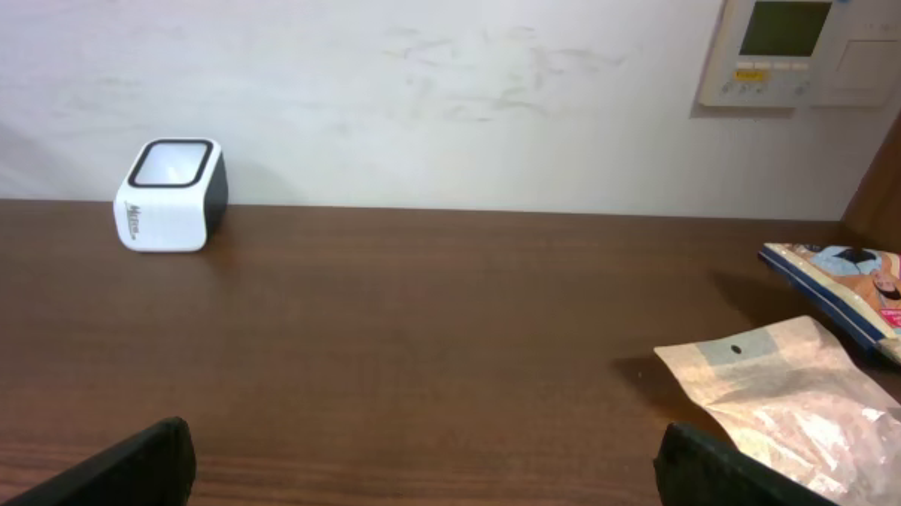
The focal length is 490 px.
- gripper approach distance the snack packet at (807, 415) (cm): 17.4
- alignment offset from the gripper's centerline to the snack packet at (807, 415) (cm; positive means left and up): (-24.9, -14.7)
